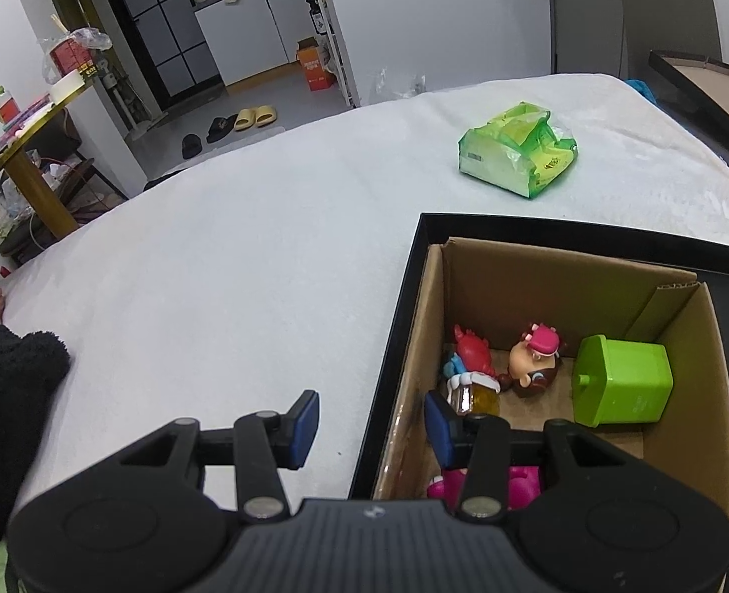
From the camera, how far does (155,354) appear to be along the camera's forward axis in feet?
1.05

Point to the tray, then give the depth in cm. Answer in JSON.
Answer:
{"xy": [407, 297], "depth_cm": 26.0}

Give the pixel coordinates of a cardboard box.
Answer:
(697, 377)

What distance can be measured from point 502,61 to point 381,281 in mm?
1498

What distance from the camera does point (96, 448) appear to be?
0.881 feet

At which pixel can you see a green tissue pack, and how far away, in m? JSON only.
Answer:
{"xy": [517, 149], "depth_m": 0.321}

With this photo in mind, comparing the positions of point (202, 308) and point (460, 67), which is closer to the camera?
point (202, 308)

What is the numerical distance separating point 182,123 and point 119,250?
2.20 metres

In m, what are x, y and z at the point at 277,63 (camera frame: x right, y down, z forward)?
(-0.602, -1.595, 2.126)

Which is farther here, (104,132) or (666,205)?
(104,132)

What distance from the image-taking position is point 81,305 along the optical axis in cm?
41.5

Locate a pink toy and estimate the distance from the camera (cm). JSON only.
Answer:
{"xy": [522, 482], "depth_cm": 15.6}

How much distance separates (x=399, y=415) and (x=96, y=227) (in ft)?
2.22

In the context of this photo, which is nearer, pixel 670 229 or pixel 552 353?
pixel 552 353

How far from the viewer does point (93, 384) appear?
0.32 meters

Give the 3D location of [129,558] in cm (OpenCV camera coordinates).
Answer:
(-3.7, 4.1, 3.8)

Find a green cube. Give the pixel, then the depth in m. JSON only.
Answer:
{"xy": [627, 387], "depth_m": 0.152}

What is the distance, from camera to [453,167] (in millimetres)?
396

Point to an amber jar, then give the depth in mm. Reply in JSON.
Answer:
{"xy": [477, 399], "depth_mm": 191}

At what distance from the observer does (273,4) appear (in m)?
1.77

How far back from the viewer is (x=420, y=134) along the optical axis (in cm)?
45.3

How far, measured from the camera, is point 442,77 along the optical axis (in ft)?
4.29

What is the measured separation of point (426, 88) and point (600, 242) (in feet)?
4.39
